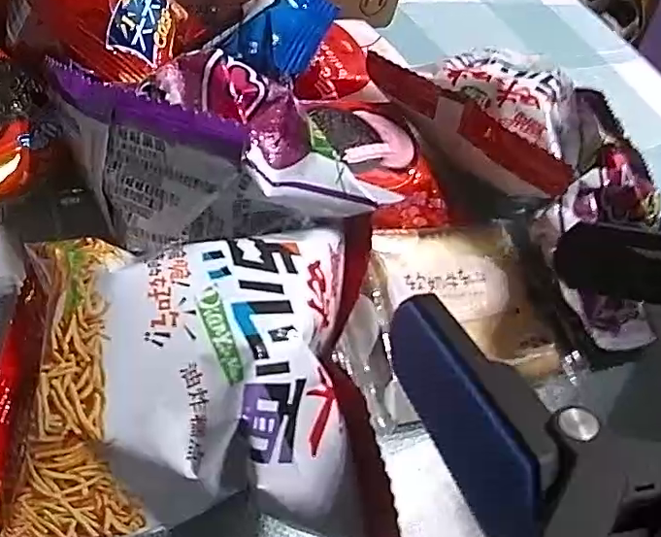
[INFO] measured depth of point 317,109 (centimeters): 24
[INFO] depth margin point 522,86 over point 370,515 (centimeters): 11
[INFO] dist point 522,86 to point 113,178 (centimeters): 18
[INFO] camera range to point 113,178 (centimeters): 16
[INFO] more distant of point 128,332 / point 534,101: point 534,101
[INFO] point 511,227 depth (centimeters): 26
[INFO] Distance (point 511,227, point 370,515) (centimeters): 16
